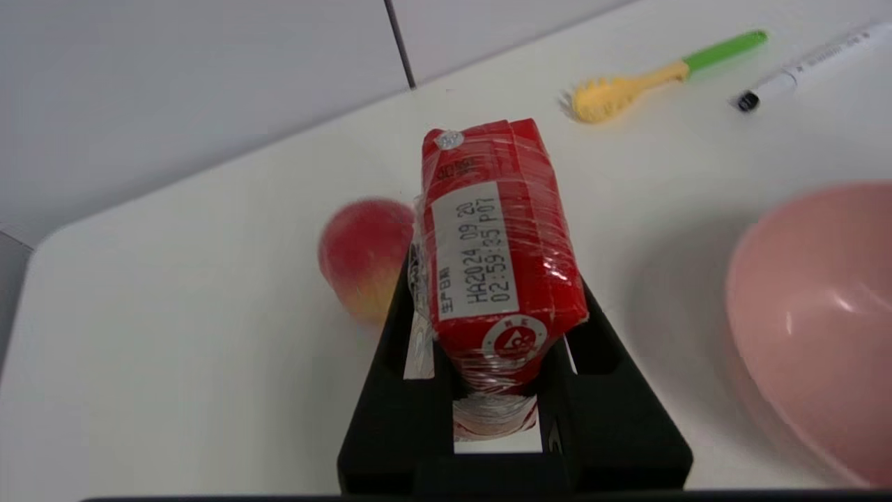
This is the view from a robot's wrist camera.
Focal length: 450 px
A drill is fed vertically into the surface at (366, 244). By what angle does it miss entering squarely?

23°

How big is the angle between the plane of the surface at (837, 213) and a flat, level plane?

73°

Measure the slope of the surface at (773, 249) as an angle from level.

66°

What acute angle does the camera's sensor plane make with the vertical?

55°

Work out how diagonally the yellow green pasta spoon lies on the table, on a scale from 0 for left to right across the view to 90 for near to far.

18°

